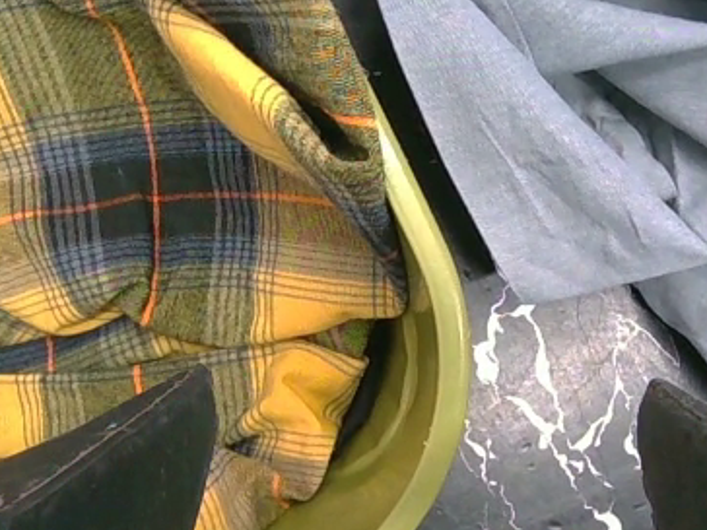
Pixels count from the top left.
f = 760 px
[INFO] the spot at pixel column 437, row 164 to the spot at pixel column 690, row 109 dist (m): 0.116
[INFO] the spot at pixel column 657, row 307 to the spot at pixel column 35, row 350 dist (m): 0.269
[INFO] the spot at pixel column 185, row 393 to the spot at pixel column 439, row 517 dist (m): 0.263
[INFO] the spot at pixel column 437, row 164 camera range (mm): 359
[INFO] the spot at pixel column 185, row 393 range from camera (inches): 5.4
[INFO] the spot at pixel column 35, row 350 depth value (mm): 286
